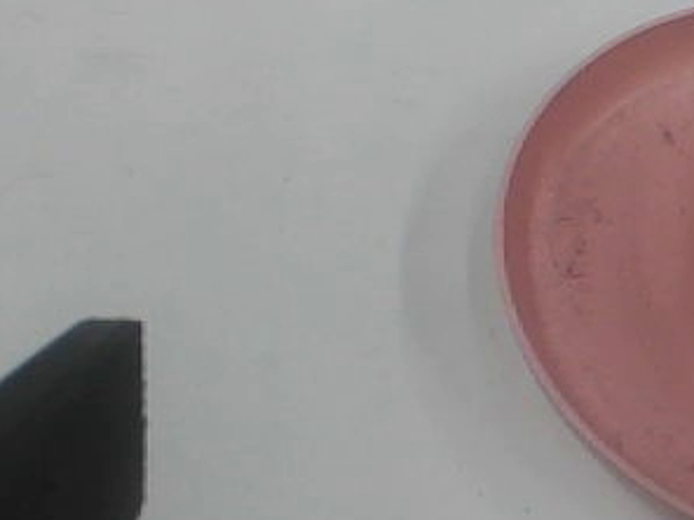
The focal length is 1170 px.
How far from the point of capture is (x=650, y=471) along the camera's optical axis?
353mm

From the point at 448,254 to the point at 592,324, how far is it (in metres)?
0.059

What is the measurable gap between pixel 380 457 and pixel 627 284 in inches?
3.83

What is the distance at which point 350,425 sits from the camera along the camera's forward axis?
385 mm

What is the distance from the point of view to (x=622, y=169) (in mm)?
410

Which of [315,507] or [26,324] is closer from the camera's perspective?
[315,507]

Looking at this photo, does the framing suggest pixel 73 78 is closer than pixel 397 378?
No

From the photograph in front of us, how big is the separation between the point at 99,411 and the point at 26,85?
1.307 feet

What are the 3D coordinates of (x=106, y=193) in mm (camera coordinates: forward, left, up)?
(450, 88, 26)

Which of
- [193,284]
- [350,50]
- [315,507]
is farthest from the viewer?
[350,50]

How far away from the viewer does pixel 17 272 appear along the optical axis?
0.436 meters

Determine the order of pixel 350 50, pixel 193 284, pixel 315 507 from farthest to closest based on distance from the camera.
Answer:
pixel 350 50, pixel 193 284, pixel 315 507

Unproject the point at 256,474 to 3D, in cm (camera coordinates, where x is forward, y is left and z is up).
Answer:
(38.1, 2.7, -6.5)

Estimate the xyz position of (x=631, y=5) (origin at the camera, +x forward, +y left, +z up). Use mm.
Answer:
(466, -117, 104)

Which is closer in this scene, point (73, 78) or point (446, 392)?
point (446, 392)

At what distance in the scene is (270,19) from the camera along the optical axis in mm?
489

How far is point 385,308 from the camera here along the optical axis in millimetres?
406

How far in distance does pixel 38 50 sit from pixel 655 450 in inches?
11.71

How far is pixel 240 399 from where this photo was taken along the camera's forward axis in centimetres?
39.6

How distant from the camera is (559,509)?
1.180 feet

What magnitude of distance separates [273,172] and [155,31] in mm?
95

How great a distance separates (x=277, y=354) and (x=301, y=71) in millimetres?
126

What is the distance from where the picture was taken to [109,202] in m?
0.448
